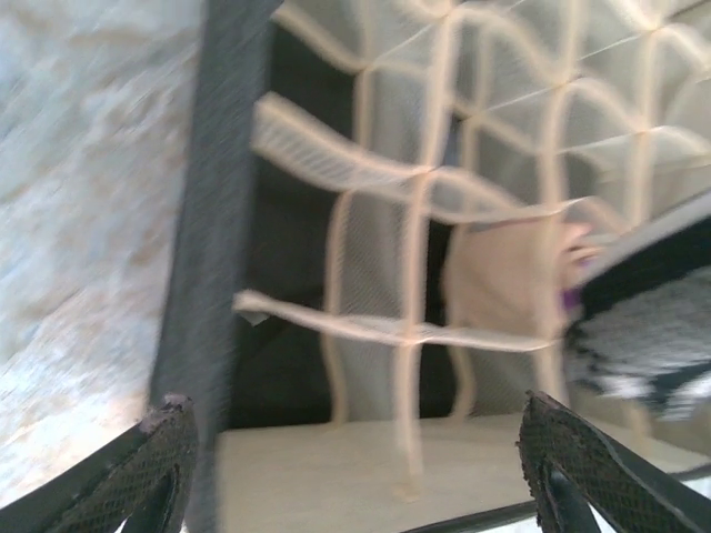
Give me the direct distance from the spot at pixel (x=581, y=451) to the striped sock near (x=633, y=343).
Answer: ~66 millimetres.
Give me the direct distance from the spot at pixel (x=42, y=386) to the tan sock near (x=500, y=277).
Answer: ~218 millimetres.
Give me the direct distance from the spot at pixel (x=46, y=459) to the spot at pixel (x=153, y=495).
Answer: ~127 millimetres.
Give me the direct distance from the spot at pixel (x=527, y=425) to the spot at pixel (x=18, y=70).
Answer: ~214 millimetres.
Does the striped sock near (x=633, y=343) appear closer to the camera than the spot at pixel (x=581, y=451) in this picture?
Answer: Nope.
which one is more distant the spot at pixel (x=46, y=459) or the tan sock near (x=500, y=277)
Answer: The tan sock near (x=500, y=277).
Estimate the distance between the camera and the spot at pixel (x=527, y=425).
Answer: ~94 millimetres.
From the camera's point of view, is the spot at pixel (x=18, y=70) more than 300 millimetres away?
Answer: Nope.
